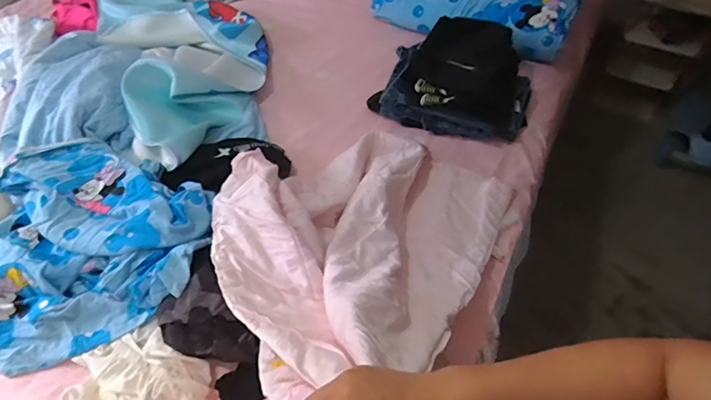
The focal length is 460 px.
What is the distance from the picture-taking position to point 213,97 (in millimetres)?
1149

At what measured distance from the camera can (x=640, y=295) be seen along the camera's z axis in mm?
1522

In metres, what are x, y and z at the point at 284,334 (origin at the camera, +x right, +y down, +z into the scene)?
(-0.091, 0.171, 0.605)

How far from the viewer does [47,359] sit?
2.801 ft

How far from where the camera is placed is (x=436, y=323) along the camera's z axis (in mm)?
750

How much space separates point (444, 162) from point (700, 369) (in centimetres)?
80.4

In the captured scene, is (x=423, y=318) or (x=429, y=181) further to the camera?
(x=429, y=181)

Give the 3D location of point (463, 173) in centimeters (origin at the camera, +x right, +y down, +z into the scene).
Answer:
(25.4, -6.4, 109.7)

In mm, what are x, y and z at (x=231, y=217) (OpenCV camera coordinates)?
(-236, 32, 884)

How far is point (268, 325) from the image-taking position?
64.5 cm

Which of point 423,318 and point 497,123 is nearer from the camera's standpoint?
point 423,318

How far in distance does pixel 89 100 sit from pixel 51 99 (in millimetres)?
105

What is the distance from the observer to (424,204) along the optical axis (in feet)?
3.442

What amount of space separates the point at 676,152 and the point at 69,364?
2119 mm

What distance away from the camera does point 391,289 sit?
29.86 inches

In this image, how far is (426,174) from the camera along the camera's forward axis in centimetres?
110.5

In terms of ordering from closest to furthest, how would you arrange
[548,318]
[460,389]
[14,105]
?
[460,389] → [14,105] → [548,318]

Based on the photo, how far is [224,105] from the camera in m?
1.176

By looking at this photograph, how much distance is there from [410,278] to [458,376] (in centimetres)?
48.1

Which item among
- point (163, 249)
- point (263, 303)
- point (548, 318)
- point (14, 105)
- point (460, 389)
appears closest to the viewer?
point (460, 389)

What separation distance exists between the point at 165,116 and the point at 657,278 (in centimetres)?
163.3

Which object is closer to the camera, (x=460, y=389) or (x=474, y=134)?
(x=460, y=389)

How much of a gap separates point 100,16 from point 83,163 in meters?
0.702
